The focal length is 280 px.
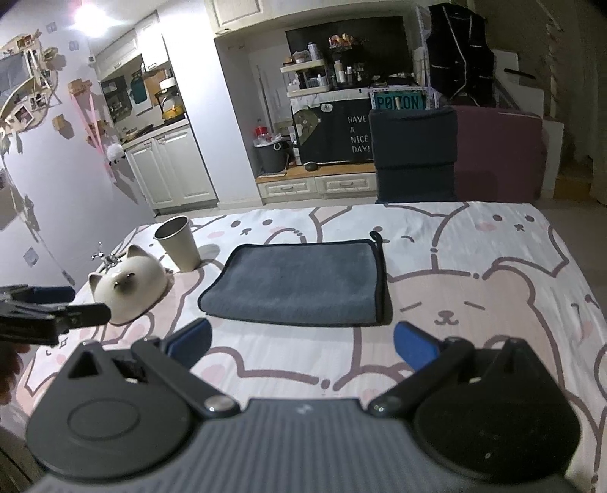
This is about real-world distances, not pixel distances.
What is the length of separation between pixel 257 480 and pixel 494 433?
0.152ft

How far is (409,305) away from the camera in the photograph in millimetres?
399

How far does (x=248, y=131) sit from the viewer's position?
2152 mm

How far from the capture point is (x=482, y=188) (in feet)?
5.409

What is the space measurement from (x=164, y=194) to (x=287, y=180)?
54.42 inches

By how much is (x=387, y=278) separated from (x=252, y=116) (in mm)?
2201

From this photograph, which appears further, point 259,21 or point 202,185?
point 202,185

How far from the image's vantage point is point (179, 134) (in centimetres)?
214.6

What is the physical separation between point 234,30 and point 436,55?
54.38 inches

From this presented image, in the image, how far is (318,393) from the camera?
0.325 meters

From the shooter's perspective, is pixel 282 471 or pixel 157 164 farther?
pixel 157 164

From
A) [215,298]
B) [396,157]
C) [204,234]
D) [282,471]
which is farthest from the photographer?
[396,157]

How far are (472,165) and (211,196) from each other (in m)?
2.221

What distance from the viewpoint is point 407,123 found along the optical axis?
100.9 cm

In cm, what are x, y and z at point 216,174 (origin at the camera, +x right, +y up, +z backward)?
(-76.9, 73.5, -234.4)

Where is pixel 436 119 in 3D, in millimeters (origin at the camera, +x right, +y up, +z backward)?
(547, 569, -971)

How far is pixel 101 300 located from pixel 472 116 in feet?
6.430

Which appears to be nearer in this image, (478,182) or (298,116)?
(478,182)

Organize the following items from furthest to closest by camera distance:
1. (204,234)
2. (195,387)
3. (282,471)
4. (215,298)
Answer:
(204,234)
(215,298)
(195,387)
(282,471)

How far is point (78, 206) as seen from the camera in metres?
0.876

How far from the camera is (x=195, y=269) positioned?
586mm

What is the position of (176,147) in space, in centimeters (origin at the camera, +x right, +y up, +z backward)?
(-114.8, 100.1, -223.9)

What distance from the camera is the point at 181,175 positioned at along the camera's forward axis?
7.993 feet
